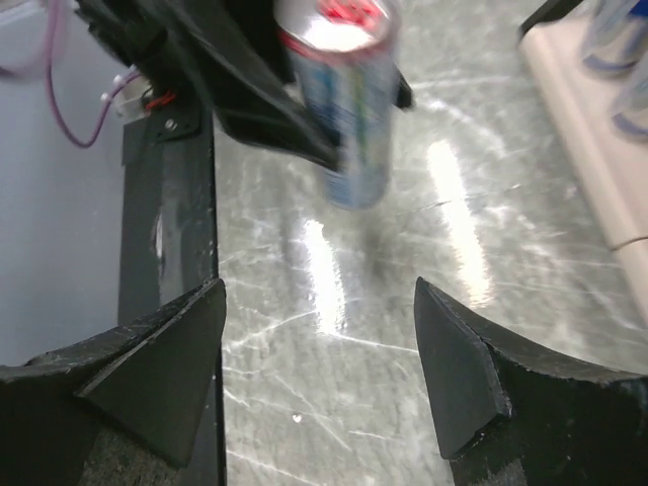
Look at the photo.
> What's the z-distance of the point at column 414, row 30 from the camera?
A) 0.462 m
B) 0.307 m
A) 0.462 m
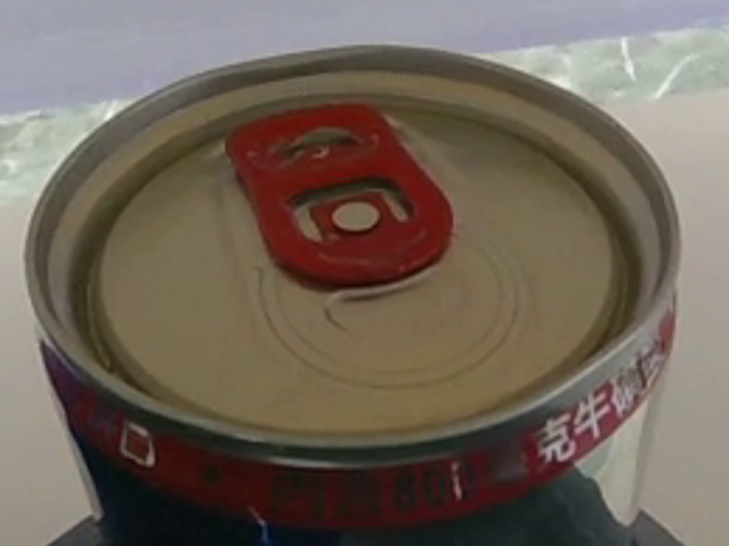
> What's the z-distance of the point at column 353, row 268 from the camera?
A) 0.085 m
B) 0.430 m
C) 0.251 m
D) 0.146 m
A) 0.085 m
